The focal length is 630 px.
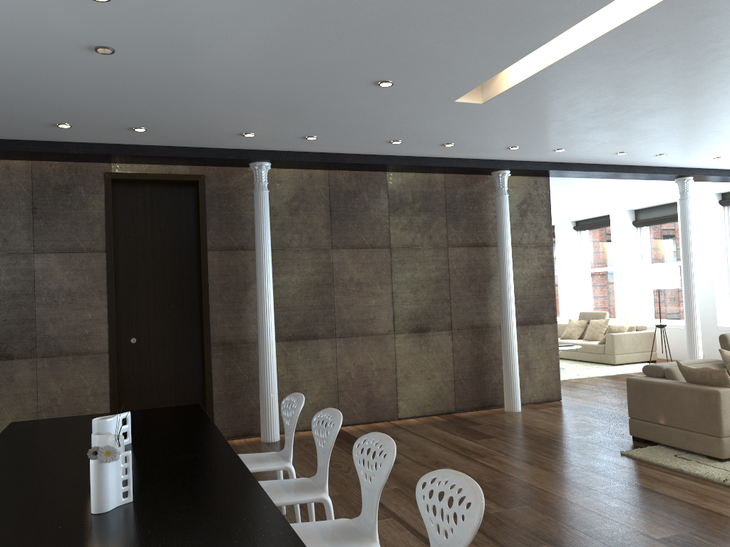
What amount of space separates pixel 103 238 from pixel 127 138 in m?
1.10

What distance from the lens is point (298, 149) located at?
6.54 m

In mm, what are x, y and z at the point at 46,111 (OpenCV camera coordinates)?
(-2478, -1262, 4921)

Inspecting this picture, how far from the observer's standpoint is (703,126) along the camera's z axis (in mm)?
6293

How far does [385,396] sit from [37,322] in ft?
12.2

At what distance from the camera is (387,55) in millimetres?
4073

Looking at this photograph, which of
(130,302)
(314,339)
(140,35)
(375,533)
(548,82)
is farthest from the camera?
(314,339)

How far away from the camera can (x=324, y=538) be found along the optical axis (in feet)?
8.75

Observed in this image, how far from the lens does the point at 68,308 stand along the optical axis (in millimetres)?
6161

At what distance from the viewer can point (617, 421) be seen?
6759mm

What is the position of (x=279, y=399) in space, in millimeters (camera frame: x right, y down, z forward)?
(-930, 1369, 6842)

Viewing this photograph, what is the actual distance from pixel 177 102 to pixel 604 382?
7467 millimetres

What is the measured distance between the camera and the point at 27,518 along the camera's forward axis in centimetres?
218

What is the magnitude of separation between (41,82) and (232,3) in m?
1.83

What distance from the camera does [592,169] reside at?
26.1 feet

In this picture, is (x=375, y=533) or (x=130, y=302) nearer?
(x=375, y=533)

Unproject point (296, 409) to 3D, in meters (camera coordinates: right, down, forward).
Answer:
(-0.43, 0.85, 3.93)

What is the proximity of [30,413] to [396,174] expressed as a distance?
458cm

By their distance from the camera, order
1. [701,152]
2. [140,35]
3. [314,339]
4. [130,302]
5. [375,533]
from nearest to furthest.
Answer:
1. [375,533]
2. [140,35]
3. [130,302]
4. [314,339]
5. [701,152]

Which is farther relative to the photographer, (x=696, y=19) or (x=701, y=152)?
(x=701, y=152)

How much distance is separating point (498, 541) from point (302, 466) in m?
2.27

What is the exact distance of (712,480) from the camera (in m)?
4.59
